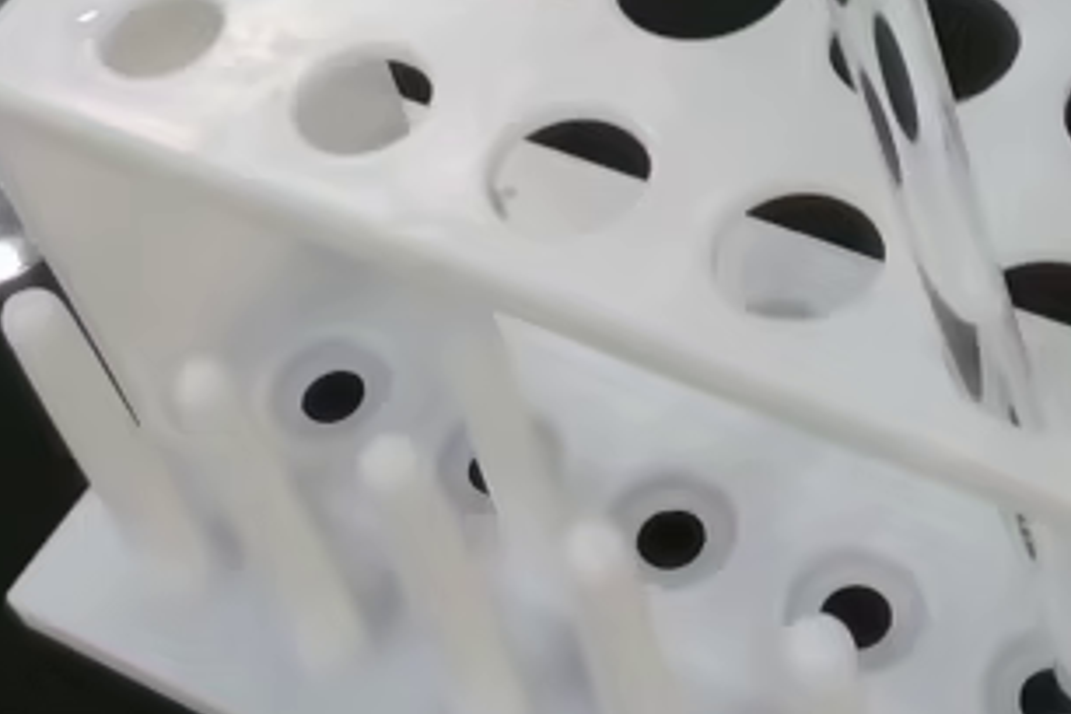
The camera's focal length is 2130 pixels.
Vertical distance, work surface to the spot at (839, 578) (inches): 0.0
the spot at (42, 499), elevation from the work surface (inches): 0.0
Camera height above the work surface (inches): 10.8
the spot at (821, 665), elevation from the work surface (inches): 2.7
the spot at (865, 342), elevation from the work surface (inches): 3.6
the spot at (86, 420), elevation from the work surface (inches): 2.1
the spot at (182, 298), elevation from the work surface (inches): 1.3
